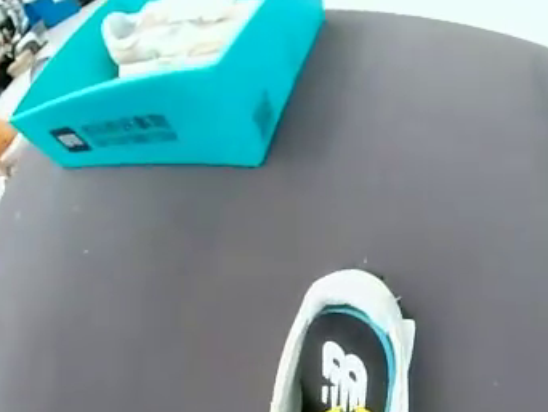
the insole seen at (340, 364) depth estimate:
171 mm.
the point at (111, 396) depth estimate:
286 mm.
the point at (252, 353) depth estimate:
270 mm.
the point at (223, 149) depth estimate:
342 mm.
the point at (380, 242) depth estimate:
286 mm.
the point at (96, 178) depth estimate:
433 mm.
